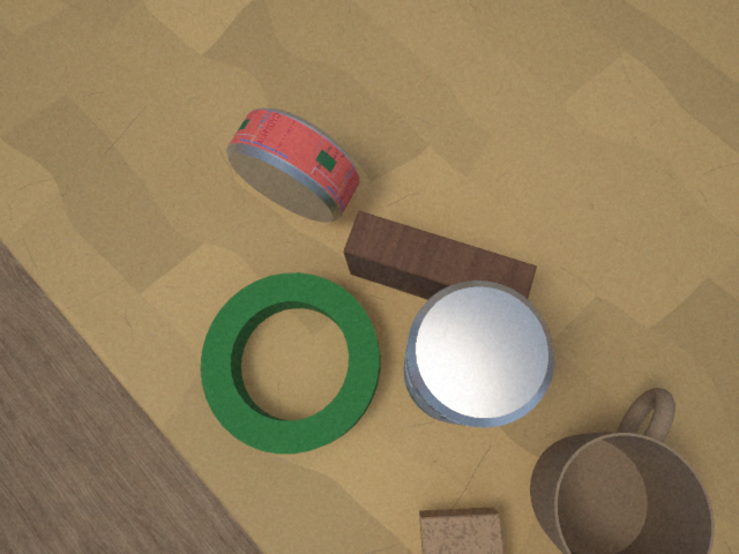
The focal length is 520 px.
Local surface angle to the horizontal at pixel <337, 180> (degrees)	62°
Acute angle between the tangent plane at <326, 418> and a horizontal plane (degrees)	0°
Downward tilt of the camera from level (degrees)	75°
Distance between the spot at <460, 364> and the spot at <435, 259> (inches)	4 inches
